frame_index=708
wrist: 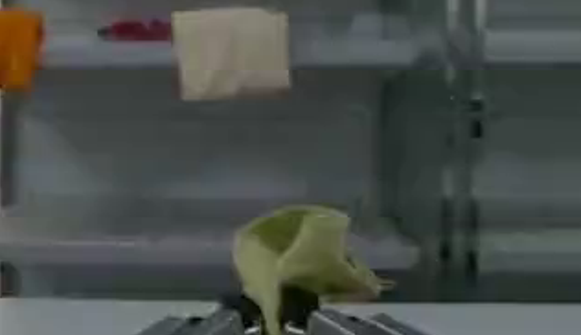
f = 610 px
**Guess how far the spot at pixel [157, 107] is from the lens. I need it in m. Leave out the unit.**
1.42

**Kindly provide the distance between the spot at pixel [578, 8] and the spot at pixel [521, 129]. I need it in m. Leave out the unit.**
0.31

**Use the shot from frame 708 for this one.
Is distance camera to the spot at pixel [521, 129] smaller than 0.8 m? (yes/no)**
no

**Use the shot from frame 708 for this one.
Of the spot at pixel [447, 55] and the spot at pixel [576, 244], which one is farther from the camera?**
spot at pixel [576, 244]

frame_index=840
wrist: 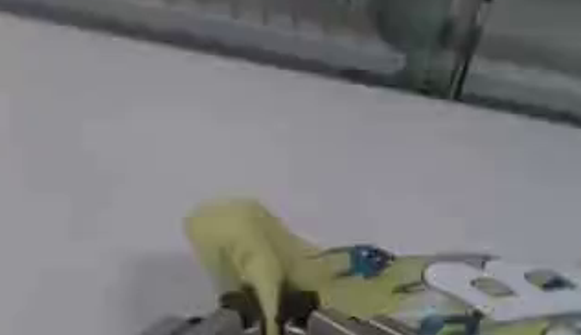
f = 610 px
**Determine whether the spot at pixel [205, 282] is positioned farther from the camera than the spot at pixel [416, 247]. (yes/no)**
no

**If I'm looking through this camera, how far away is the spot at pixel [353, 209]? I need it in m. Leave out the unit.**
0.36

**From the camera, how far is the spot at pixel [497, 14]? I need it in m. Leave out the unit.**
1.43

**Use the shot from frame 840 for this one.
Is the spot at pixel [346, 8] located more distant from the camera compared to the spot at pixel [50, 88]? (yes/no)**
yes

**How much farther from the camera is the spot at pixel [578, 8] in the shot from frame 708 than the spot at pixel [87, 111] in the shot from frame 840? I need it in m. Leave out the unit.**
1.07

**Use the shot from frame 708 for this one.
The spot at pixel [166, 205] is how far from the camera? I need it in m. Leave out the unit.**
1.38

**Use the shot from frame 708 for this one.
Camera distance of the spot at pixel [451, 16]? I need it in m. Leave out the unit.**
0.96

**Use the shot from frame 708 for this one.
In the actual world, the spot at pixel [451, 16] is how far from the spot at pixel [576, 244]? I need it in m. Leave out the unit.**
0.50

